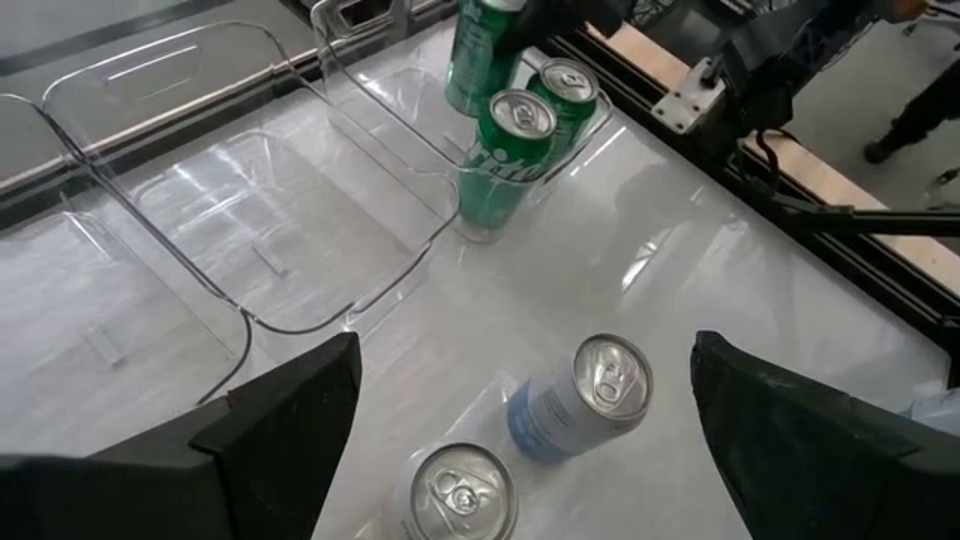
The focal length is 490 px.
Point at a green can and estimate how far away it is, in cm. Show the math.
Position in the image: (482, 72)
Edges: (451, 50), (518, 62)
Size in the image = sqrt((518 - 451)^2 + (62 - 50)^2) = 68 px
Actual size: about 6.0 cm
Distance from the camera = focal length * actual size / size in the image = 490 * 6.0 / 68 = 43.2 cm
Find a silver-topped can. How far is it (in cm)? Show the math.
Position in the image: (578, 405)
Edges: (559, 369), (607, 440)
Size in the image = sqrt((607 - 559)^2 + (440 - 369)^2) = 86 px
Actual size: about 5.2 cm
Distance from the camera = focal length * actual size / size in the image = 490 * 5.2 / 86 = 29.6 cm
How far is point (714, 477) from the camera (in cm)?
41.1
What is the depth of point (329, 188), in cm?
46.1
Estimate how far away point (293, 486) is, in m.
0.076
